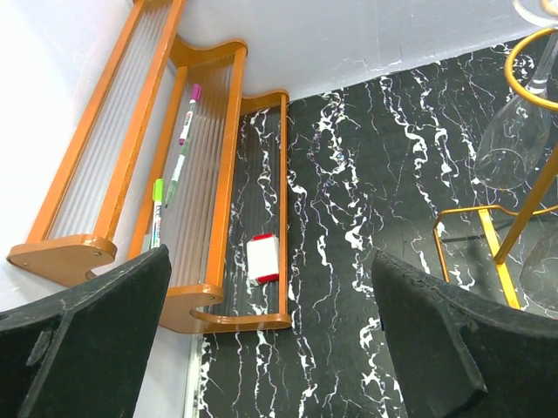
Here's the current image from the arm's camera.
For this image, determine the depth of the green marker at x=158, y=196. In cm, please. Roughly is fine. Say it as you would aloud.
Forty-nine centimetres

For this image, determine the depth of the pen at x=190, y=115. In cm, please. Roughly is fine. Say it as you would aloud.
Fifty-eight centimetres

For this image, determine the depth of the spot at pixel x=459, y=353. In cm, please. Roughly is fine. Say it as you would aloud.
Eight centimetres

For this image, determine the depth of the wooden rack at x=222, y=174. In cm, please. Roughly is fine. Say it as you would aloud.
Forty-eight centimetres

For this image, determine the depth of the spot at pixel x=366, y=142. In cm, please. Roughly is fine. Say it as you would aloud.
Sixty-two centimetres

